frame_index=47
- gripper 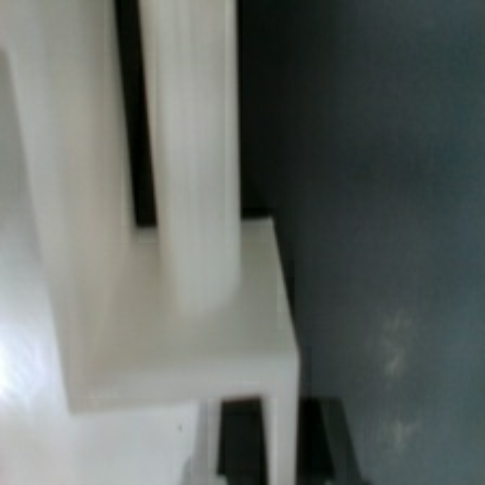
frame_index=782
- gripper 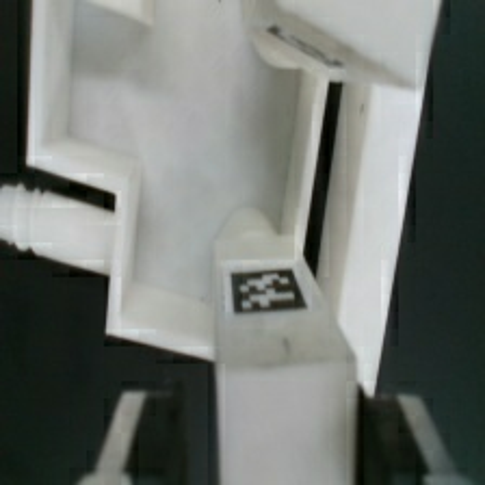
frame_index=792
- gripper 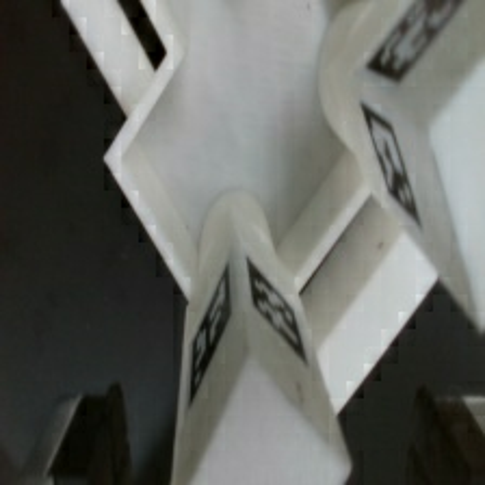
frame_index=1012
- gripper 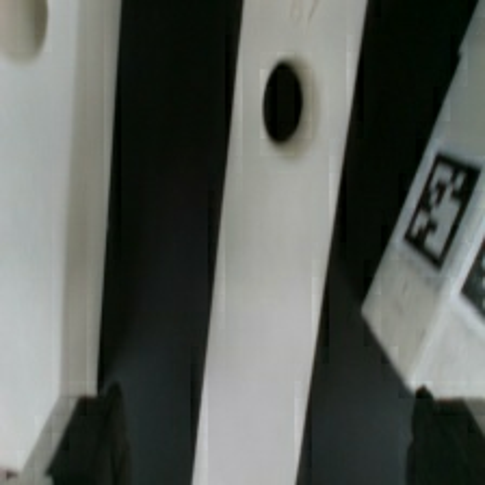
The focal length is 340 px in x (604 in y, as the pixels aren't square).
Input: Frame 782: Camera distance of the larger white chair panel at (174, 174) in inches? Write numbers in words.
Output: Six inches.
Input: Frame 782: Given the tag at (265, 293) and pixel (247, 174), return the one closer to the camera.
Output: The tag at (265, 293).
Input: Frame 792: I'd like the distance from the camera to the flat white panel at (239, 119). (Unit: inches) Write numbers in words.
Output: Six inches.
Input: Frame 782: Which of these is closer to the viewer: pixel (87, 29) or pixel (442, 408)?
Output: Pixel (87, 29).
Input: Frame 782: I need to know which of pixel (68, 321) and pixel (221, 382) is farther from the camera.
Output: Pixel (68, 321).
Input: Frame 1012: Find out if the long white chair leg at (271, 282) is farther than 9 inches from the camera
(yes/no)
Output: No.
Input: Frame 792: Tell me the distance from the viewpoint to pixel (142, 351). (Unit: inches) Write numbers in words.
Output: Seven inches.
